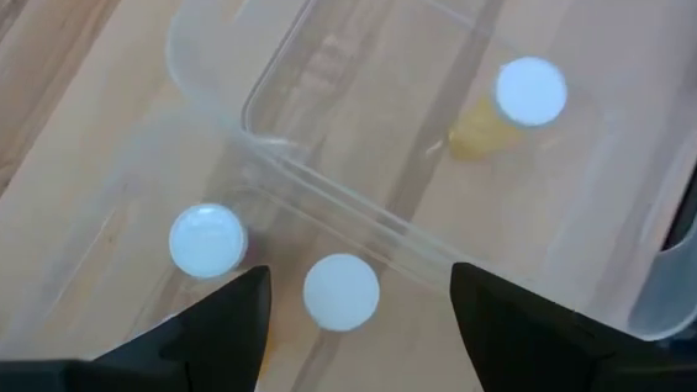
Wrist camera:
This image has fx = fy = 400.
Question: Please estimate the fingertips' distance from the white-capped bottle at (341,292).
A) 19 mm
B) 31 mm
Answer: B

